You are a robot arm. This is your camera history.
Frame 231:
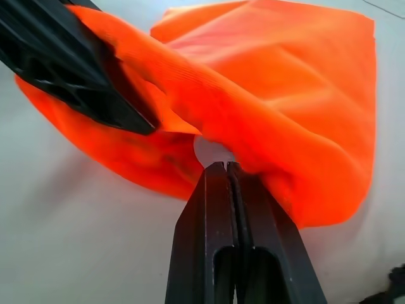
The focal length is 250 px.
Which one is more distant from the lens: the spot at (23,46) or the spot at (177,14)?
spot at (177,14)
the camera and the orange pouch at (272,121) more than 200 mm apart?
no
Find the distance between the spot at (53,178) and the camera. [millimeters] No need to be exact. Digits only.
120
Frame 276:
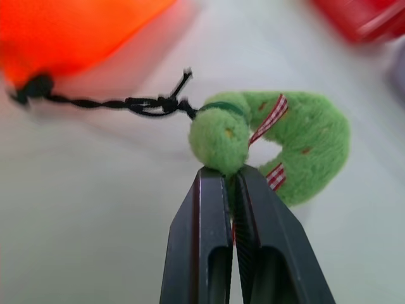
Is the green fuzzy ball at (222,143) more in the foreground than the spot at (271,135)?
yes
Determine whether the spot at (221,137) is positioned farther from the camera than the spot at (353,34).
no
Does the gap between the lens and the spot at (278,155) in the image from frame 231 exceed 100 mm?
no
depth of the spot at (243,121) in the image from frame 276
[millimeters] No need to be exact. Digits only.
100
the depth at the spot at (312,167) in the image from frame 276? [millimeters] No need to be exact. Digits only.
110
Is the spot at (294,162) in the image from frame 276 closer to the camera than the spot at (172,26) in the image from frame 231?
yes
